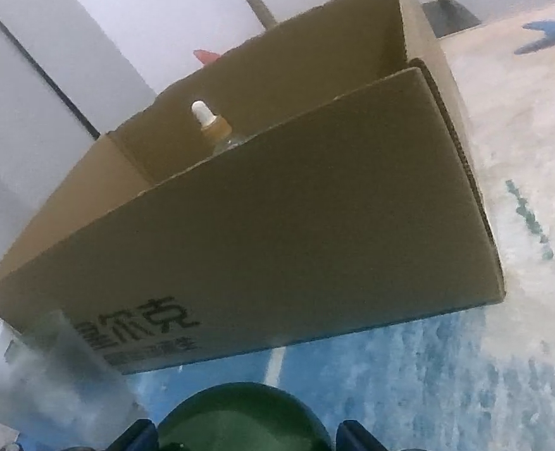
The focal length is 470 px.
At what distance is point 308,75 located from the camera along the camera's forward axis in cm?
36.3

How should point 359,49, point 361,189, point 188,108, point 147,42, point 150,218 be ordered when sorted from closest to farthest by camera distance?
point 361,189 → point 150,218 → point 359,49 → point 188,108 → point 147,42

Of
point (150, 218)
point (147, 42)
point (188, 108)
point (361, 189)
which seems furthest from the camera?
point (147, 42)

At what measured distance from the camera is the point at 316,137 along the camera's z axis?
0.16 m

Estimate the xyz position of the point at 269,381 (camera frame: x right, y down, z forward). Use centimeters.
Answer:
(-0.4, 7.9, 23.3)

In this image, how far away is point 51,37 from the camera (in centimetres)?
121.0

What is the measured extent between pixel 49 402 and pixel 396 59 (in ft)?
1.06

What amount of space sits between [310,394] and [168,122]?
0.961 feet

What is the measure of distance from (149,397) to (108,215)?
0.448 ft

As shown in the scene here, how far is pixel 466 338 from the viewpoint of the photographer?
0.19 m

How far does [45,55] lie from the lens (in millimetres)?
1259

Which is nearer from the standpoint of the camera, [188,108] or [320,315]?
[320,315]

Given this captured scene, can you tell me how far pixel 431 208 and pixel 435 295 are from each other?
1.87 inches

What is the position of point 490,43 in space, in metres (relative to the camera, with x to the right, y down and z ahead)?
(0.207, -0.187, 0.407)

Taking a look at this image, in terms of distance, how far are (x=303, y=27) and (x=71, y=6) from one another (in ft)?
3.57

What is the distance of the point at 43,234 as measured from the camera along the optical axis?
349mm

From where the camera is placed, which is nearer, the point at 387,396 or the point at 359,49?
the point at 387,396

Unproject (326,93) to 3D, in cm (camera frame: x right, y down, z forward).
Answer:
(4.0, -10.6, 36.8)

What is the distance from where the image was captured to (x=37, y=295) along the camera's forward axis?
0.26 m

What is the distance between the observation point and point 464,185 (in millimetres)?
160

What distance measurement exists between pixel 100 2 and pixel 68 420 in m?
1.28

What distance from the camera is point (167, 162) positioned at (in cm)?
44.4

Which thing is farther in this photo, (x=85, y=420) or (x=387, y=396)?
(x=85, y=420)
